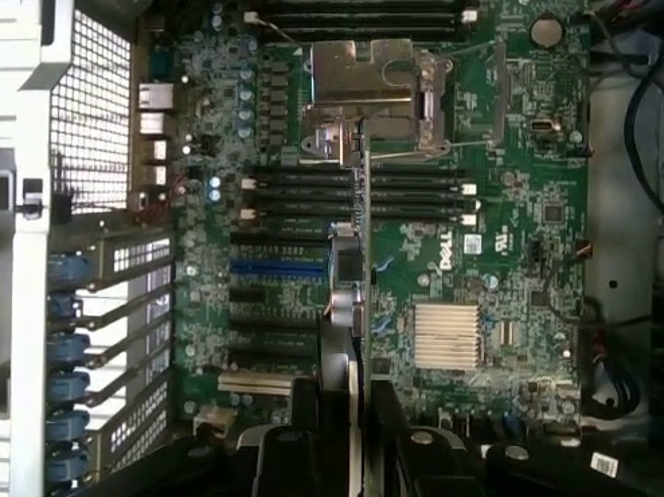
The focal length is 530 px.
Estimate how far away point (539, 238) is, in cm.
35.5
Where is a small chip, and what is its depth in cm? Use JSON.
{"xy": [554, 214], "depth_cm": 35.4}
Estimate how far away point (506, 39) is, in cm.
35.8
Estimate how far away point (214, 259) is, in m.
0.382
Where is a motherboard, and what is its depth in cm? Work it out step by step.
Location: (477, 159)
Edges: (170, 206), (585, 206)
Size in pixels = 585 − 170 = 415 px
Physical size ≈ 28.7 cm
Distance = focal length × physical size ÷ size in pixels = 530 × 28.7 ÷ 415 = 36.7 cm
